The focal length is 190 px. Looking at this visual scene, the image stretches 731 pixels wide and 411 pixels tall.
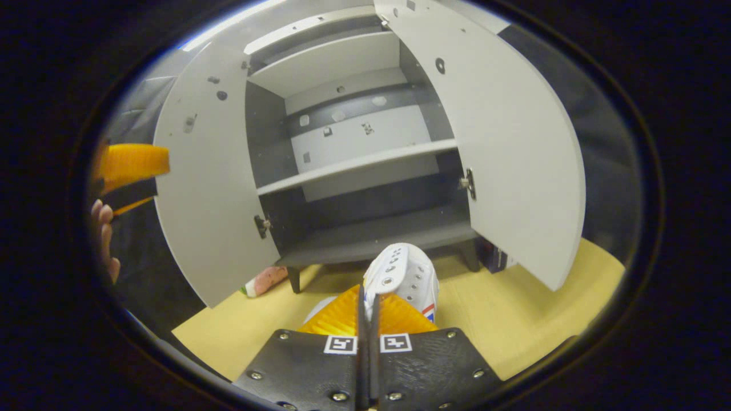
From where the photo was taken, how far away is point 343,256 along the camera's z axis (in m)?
0.36

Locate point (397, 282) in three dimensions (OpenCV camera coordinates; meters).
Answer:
(0.025, 0.066, 0.133)

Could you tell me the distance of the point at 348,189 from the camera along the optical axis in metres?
0.63

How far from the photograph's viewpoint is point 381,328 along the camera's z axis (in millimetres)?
80

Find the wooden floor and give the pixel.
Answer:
(514,319)

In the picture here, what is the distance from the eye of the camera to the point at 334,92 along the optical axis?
1.870 feet

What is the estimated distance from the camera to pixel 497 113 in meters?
0.14

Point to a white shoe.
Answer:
(406, 273)

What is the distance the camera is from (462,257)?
0.44 m

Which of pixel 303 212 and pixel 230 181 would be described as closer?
pixel 230 181

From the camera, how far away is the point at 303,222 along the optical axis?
0.59 metres

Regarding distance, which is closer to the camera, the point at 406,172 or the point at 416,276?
the point at 416,276

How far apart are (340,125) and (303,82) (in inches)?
10.59

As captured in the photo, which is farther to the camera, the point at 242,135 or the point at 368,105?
the point at 368,105

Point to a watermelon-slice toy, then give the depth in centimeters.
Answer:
(264, 280), 45.6 centimeters

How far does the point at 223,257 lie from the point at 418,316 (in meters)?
0.34

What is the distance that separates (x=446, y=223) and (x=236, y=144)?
54.7cm

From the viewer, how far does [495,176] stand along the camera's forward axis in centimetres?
20.3

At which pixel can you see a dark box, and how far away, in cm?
(495, 260), 31.5 cm

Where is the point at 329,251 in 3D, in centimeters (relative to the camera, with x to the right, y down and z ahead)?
(-8.4, 10.9, 40.4)

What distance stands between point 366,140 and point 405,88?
0.28 meters
